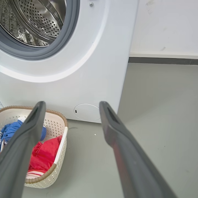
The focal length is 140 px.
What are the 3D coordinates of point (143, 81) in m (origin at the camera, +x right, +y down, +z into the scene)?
(0.259, -0.104, 0.879)

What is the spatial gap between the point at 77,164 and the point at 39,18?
71.4 cm

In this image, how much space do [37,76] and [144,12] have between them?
738 millimetres

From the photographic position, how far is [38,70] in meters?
0.446

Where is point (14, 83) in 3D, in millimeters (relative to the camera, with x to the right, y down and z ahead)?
(-327, -61, 474)

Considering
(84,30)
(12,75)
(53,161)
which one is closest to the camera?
(84,30)

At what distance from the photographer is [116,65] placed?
39.6 cm

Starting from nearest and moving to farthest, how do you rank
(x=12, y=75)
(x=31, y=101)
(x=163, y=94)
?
(x=12, y=75) → (x=31, y=101) → (x=163, y=94)

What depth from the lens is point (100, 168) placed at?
49.3 centimetres

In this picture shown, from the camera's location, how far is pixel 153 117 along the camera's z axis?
2.225 feet

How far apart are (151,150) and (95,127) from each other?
22.7 centimetres

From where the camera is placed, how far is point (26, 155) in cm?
6.8

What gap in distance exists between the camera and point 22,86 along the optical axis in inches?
19.04

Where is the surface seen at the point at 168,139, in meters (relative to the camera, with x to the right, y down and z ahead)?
(0.271, 0.159, 0.602)

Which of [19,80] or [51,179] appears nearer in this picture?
[51,179]

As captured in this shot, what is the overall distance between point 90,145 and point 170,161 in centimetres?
28.7

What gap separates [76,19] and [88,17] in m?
0.032

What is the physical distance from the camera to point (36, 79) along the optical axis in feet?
1.516

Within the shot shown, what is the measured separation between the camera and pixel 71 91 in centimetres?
48.1

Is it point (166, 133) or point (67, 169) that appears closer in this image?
point (67, 169)

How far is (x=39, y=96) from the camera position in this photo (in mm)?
510

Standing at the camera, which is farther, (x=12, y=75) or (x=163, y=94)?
(x=163, y=94)

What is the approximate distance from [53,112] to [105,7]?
345 mm
